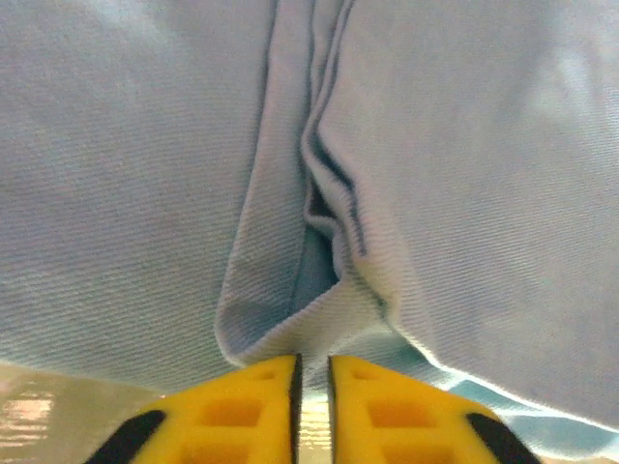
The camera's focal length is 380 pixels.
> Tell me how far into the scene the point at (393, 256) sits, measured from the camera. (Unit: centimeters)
Around 10.3 cm.
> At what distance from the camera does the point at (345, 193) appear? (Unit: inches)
Around 4.2 in.
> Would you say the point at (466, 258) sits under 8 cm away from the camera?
No.
